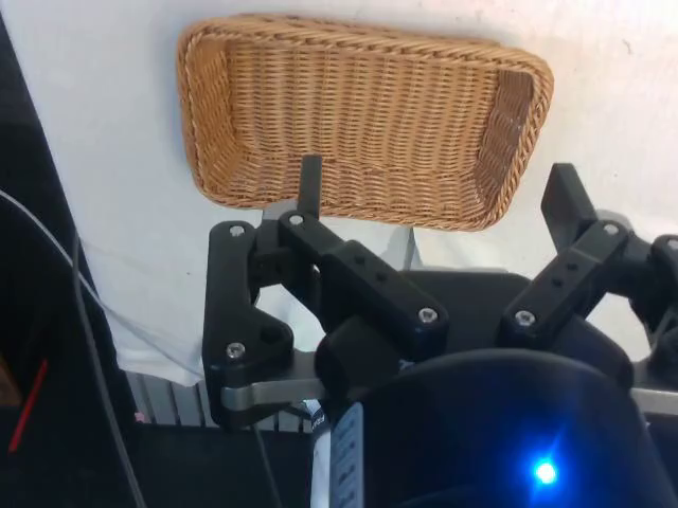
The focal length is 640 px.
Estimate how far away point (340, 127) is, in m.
0.60
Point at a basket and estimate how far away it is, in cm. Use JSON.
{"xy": [422, 124], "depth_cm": 59.4}
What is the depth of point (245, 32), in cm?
47.9
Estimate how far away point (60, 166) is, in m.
0.67
